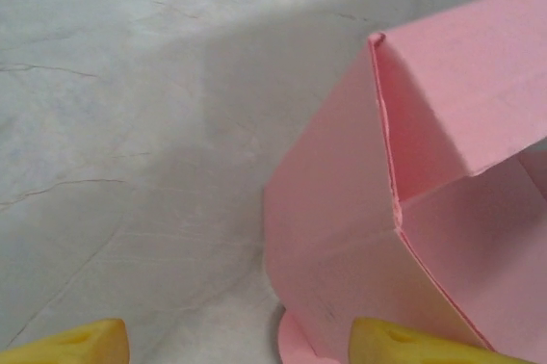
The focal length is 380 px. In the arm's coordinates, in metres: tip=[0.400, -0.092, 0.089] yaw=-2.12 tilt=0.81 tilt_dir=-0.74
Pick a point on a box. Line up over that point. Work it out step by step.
Box: pixel (347, 254)
Going straight down, the gripper lands at: (206, 335)
Gap right in the picture ≈ 0.027 m
Gap up in the picture ≈ 0.021 m
Picture right, in the arm's axes = (cos(yaw), sin(yaw)) = (cos(-2.12), sin(-2.12)) = (-0.522, -0.853)
Picture up, in the arm's axes = (-sin(yaw), cos(yaw)) = (0.853, -0.522)
Move = gap right × picture right + gap up × picture up = 0.027 × (-0.522, -0.853) + 0.021 × (0.853, -0.522) = (0.004, -0.034) m
Target = tip + move = (0.400, -0.092) + (0.004, -0.034) = (0.404, -0.126) m
Length of the move = √(0.004² + (-0.034)²) = 0.034 m
Lined up before moving (within 0.02 m)? 0.034 ≥ 0.02, so no
